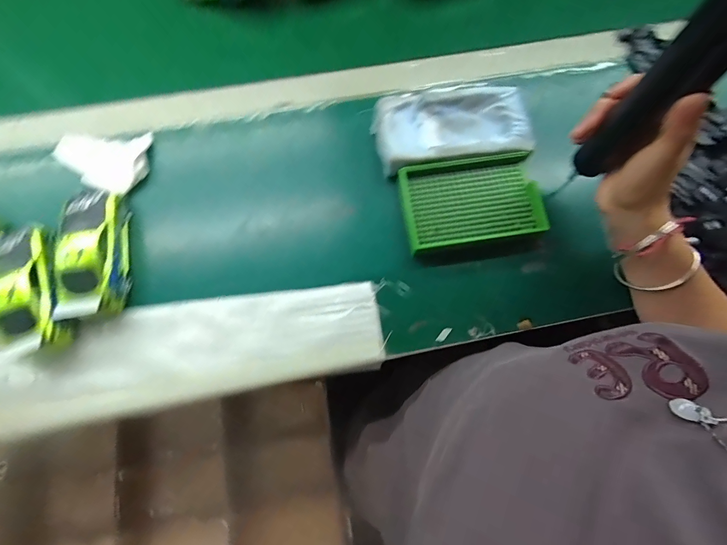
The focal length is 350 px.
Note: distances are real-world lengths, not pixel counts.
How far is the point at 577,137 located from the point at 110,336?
48.0 cm

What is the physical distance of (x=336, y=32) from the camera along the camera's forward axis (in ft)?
2.118

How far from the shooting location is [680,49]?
0.758 ft

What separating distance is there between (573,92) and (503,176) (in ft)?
0.660

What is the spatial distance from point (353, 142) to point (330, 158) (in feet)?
0.135

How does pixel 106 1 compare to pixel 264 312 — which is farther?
pixel 106 1

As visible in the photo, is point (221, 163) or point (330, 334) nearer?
point (330, 334)

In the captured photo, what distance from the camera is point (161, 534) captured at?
0.492 metres

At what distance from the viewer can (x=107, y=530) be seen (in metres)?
0.506

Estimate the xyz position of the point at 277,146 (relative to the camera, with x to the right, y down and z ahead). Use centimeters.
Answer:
(-11.4, -16.6, 45.7)

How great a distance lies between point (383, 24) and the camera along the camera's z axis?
57.7cm

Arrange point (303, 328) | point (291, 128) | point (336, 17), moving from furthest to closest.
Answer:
point (336, 17) → point (291, 128) → point (303, 328)

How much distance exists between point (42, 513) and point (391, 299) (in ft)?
1.922

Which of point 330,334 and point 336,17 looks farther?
point 336,17

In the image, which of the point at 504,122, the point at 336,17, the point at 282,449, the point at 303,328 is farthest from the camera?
the point at 336,17

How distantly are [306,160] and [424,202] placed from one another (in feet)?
0.661

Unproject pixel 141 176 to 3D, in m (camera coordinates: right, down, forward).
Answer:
(-0.241, -0.104, 0.377)

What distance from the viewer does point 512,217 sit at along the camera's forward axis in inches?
14.35

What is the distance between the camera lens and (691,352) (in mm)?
206

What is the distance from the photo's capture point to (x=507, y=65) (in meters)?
0.454

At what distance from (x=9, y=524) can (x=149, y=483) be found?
177 mm

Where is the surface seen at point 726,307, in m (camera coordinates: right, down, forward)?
(0.336, 0.033, 0.321)

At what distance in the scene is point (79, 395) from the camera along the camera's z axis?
323 millimetres
